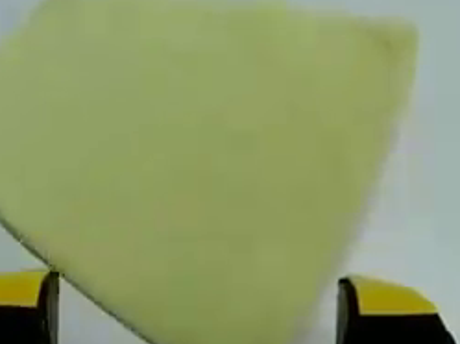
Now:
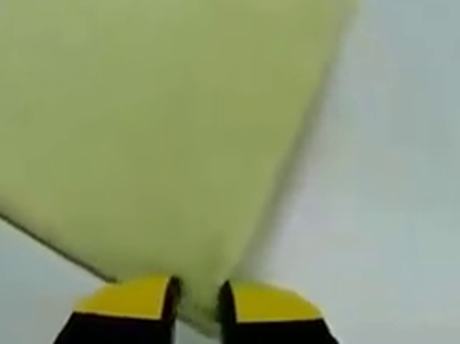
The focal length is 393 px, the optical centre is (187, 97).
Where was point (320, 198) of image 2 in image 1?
hidden
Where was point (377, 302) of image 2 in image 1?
out of view
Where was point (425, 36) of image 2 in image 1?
out of view
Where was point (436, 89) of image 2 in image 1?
out of view
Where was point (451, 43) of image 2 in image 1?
out of view
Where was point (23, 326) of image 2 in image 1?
out of view
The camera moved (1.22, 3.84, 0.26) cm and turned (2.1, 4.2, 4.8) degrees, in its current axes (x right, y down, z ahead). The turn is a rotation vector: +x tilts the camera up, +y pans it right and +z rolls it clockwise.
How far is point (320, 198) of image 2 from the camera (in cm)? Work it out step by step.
In image 1: hidden, so can't triangulate
Depth ≈ 13.0 cm
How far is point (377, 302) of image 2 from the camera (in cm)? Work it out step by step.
In image 1: out of view, so can't triangulate
Depth ≈ 9.7 cm
